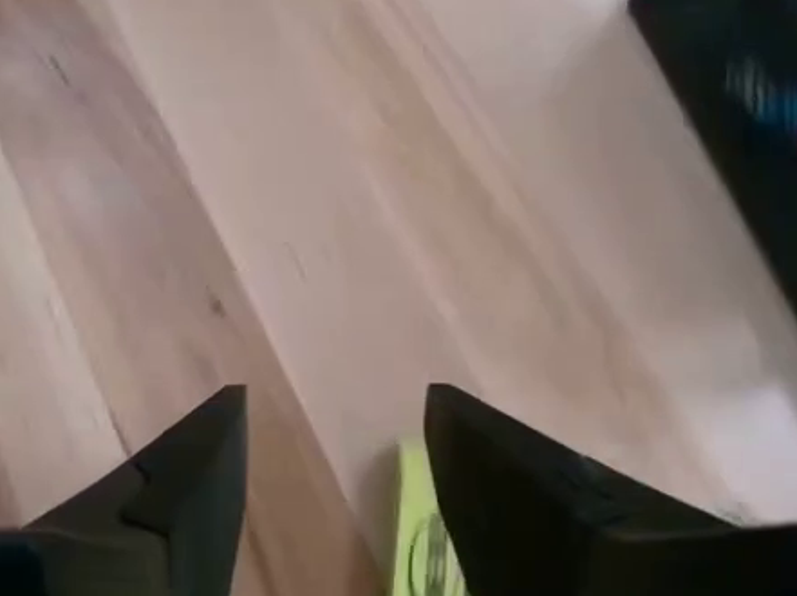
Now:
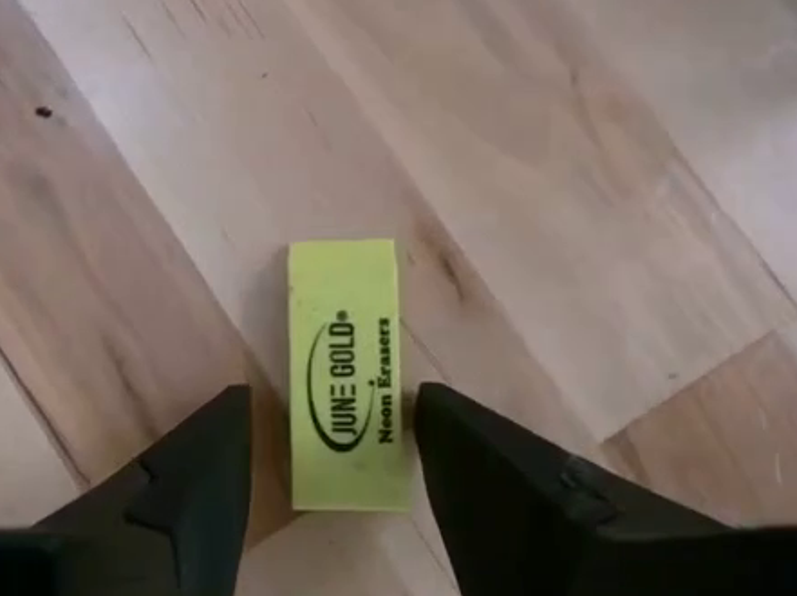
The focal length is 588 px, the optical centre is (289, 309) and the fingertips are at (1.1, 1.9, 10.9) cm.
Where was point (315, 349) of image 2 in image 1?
[417, 538]
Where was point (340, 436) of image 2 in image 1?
out of view
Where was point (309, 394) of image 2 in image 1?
[410, 577]
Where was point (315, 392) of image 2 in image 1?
[414, 575]
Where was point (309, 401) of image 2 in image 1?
[409, 583]
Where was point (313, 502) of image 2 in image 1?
out of view
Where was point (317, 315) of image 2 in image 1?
[419, 510]
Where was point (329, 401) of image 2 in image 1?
[425, 585]
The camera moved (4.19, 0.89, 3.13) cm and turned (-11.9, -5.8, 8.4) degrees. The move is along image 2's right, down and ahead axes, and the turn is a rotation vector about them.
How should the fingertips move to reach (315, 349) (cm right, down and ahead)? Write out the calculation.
In image 1: (417, 538)
Lens distortion: small
With the camera's turn undone = (417, 538) rotated by (11.9, 5.8, -8.4) degrees = (495, 387)
Disparity in x = 495 − 315 = 180 px
Pixels from centre = 495 − 289 = 206 px
Depth = (focal length × move right − pixels from centre × move ahead) / disparity = (588 × 4.19 − 206 × 3.13) / 180 = (2463.72 − 644.78) / 180 = 1818.94 / 180 = 10.1 cm
Right of the camera = (x − centre x) × depth / focal length = (315 − 289) × 10.1 / 588 = 0.4 cm
Down from the camera = (y − centre y) × depth / focal length = (349 − 309) × 10.1 / 588 = 0.7 cm
From the fingertips = (right, down, depth) − fingertips = (0.4, 0.7, 10.1) − (1.1, 1.9, 10.9) = (-0.7, -1.2, -0.8) cm
Would the fingertips close on that exact spot? maybe
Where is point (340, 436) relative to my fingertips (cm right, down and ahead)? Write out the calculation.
In image 1: out of view, so can't triangulate
Estimated depth ≈ 10.0 cm
Right of the camera = (x − centre x) × depth / focal length = (340 − 289) × 10.0 / 588 = 0.9 cm
Down from the camera = (y − centre y) × depth / focal length = (436 − 309) × 10.0 / 588 = 2.2 cm
From the fingertips = (right, down, depth) − fingertips = (0.9, 2.2, 10.0) − (1.1, 1.9, 10.9) = (-0.2, 0.3, -0.9) cm
Would the fingertips close on that exact spot? yes
